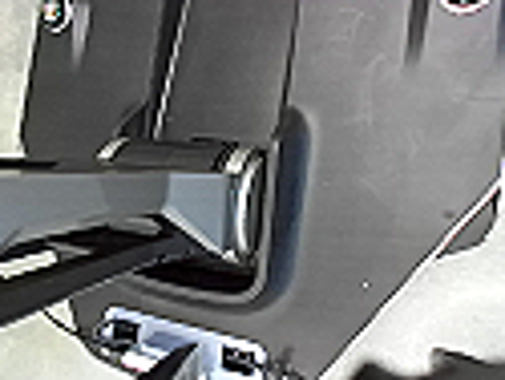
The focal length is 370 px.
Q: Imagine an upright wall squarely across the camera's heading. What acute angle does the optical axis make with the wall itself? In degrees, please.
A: 21
